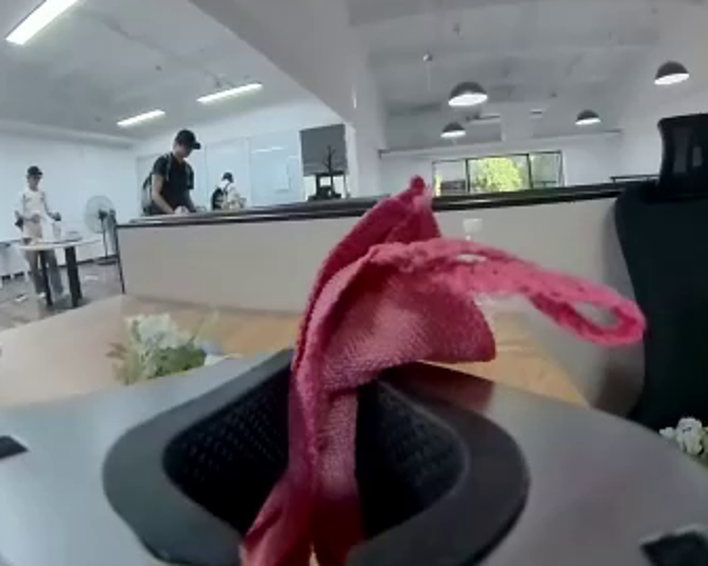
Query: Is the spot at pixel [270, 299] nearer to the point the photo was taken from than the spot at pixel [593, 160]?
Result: yes
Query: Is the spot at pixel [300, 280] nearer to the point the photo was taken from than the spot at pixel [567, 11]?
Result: yes
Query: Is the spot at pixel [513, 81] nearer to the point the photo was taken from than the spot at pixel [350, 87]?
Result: no
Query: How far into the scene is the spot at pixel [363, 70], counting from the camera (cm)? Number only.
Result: 411
